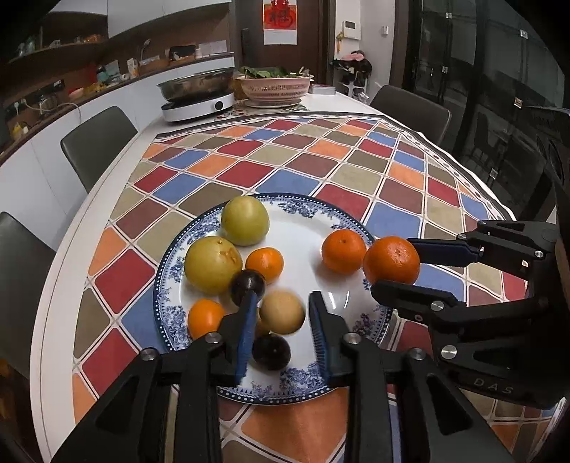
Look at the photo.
Estimate the distance that separates the tan fruit located at (281, 312) and the dark plum located at (271, 351). Give it in centimeters.
4.7 cm.
How much distance separates the camera from the dark plum located at (271, 351)? Give it in centimeters.
13.1 cm.
Please report the distance between the lens and the spot at (240, 280). Give it in centimeters.
15.1 cm.
Which object lies further away from the lens, the tan fruit located at (281, 312) or the spot at (333, 273)?
The spot at (333, 273).
